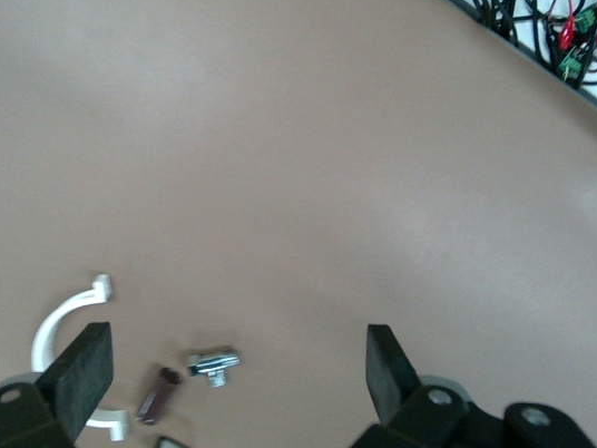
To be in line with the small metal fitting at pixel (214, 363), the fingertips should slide 5.2 cm to the left.
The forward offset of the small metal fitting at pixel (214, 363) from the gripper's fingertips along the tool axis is 33.3 cm.
